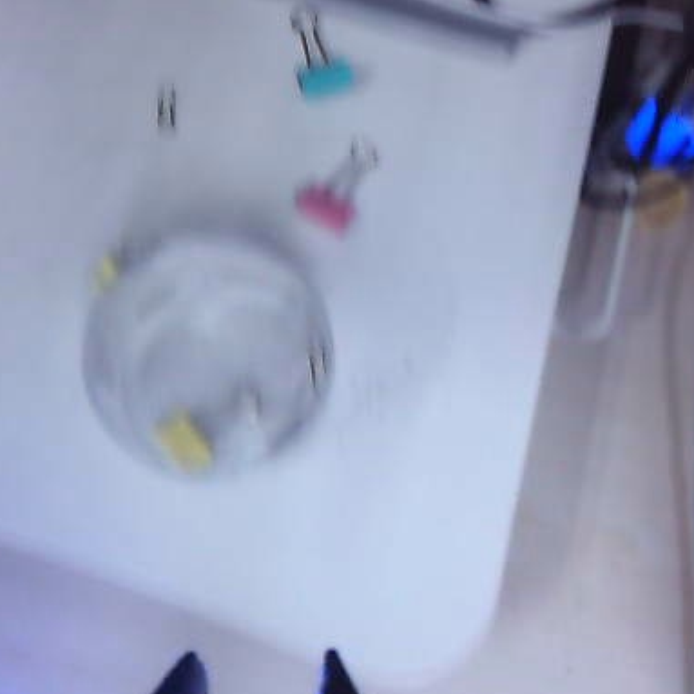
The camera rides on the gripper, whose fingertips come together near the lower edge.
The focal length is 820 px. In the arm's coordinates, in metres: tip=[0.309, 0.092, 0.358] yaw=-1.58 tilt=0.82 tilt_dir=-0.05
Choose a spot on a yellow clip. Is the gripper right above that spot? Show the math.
Yellow clip: at (176, 435)
Spot straight below the gripper: (300, 594)
Gap right in the image ≈ -0.060 m
Gap up in the image ≈ 0.068 m
Image right, in the arm's axes = (cos(yaw), sin(yaw)) = (cos(-1.58), sin(-1.58)) = (-0.009, -1.000)
Image up, in the arm's axes = (-sin(yaw), cos(yaw)) = (1.000, -0.009)
Move = gap right × image right + gap up × image up = -0.060 × (-0.009, -1.000) + 0.068 × (1.000, -0.009) = (0.069, 0.059) m
Target = tip + move = (0.309, 0.092) + (0.069, 0.059) = (0.378, 0.151) m
Length of the move = √(0.069² + 0.059²) = 0.091 m
Lined up (within 0.02 m)? 0.091 ≥ 0.02, so no
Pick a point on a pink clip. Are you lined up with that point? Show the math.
Pink clip: at (325, 203)
Spot straight below the gripper: (300, 594)
Gap right in the image ≈ 0.005 m
Gap up in the image ≈ 0.181 m
Image right, in the arm's axes = (cos(yaw), sin(yaw)) = (cos(-1.58), sin(-1.58)) = (-0.009, -1.000)
Image up, in the arm's axes = (-sin(yaw), cos(yaw)) = (1.000, -0.009)
Move = gap right × image right + gap up × image up = 0.005 × (-0.009, -1.000) + 0.181 × (1.000, -0.009) = (0.181, -0.007) m
Target = tip + move = (0.309, 0.092) + (0.181, -0.007) = (0.490, 0.085) m
Length of the move = √(0.181² + (-0.007)²) = 0.181 m
Lined up (within 0.02 m)? 0.181 ≥ 0.02, so no
